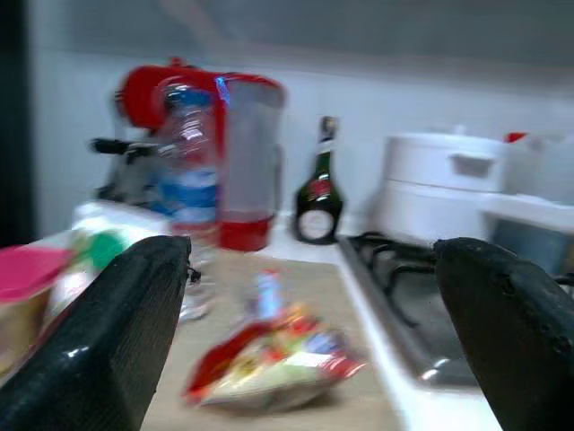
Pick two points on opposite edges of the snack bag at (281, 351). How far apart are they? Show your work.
True size: about 7.9 cm
Opposite edges: (228, 406), (315, 317)
Size in pixels = sqrt((315 - 228)^2 + (406 - 317)^2) = 124 px
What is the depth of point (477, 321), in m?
0.082
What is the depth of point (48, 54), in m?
0.805
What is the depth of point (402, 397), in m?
0.257
